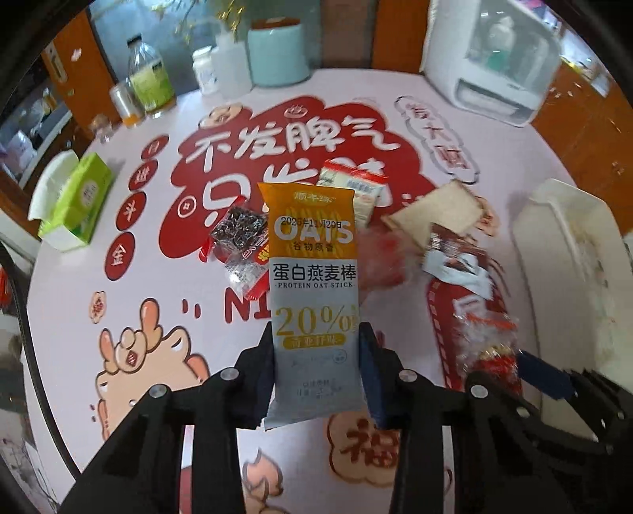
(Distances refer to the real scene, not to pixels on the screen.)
Q: Between point (439, 142) and point (485, 282), what's the distance?
A: 21.9 centimetres.
Q: Which sits in front relative to the camera, point (351, 75) or point (122, 299)?
A: Point (122, 299).
Q: Point (485, 282) or point (439, 142): which one is farther away from the camera?
A: Point (439, 142).
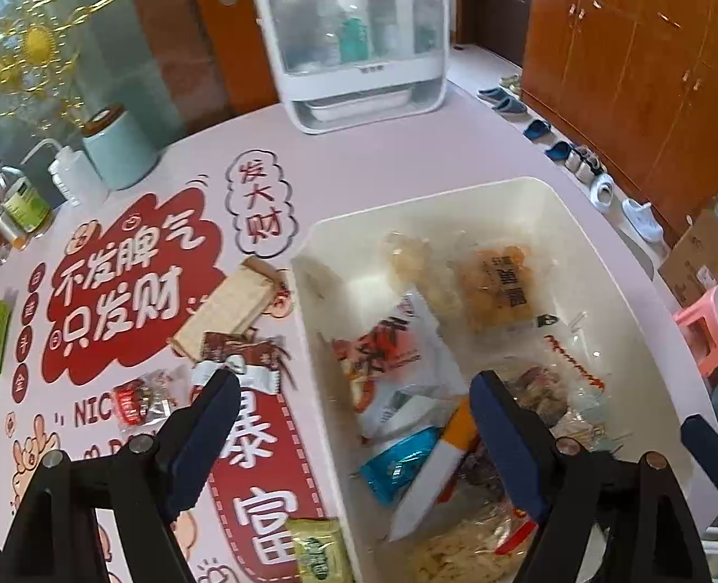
Q: Between point (182, 120) and point (319, 541), what's the distance?
A: 71.4 centimetres.
Q: Which sits in front relative to the camera, point (515, 319) or point (319, 541)?
A: Point (319, 541).
Q: Point (115, 129) or point (182, 120): which one is farther away from the camera?
A: Point (182, 120).
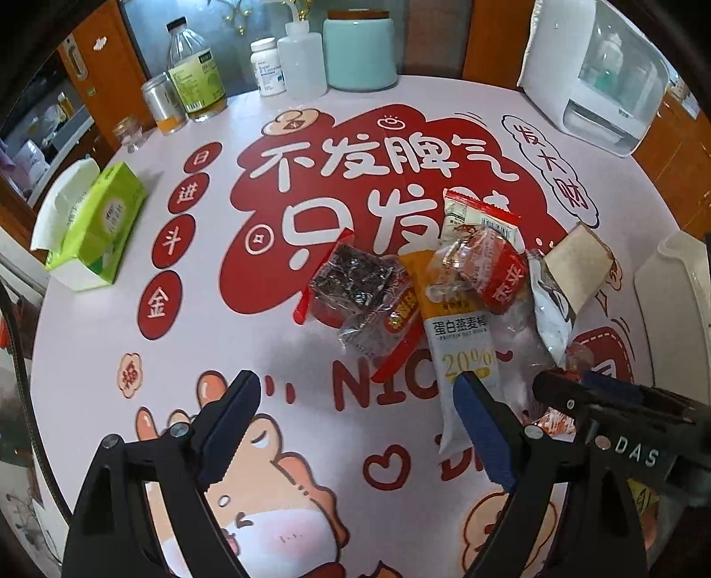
Q: Between point (398, 223) and point (417, 475), what's the distance?
A: 18.4 centimetres.
Q: Which sits in front relative to the camera, point (398, 223) or point (417, 475)?
A: Point (417, 475).
Q: Point (286, 332) or point (295, 485): which one is farther away from the camera?
A: Point (286, 332).
